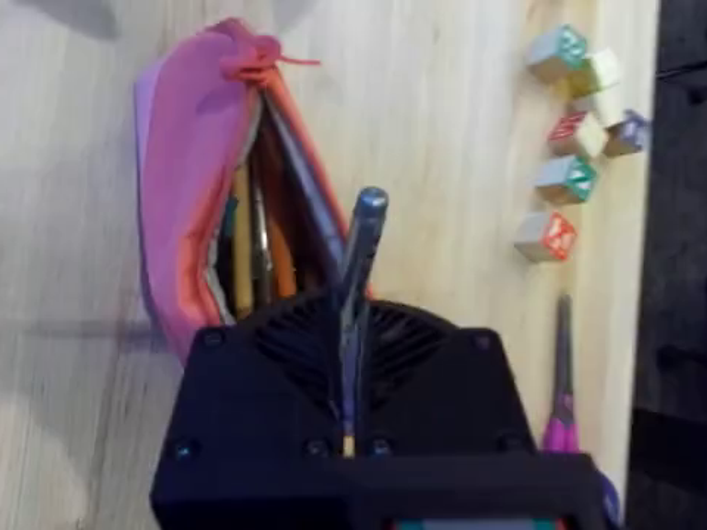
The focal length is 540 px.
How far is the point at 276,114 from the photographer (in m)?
0.24

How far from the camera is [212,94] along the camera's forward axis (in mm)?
253

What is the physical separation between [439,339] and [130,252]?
0.679ft

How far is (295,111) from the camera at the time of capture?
0.24 meters

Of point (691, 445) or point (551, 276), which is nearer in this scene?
point (551, 276)

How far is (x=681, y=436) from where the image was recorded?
122.7 centimetres

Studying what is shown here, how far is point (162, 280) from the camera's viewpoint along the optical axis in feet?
0.81

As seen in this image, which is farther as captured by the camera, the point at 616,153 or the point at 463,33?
the point at 616,153

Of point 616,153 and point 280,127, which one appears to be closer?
point 280,127

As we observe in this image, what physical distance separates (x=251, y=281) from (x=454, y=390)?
0.593 feet

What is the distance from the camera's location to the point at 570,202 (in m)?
0.45

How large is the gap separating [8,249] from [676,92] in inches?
91.94

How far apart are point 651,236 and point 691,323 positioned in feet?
1.32

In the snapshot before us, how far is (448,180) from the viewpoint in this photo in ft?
1.34

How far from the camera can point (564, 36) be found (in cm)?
43.0

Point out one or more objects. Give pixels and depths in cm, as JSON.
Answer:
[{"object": "bag", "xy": [198, 177], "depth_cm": 24.9}]

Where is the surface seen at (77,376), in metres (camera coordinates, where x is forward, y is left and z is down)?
(0.286, 0.147, 0.059)

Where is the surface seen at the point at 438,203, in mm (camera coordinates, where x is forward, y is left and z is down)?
(403, -63, -46)
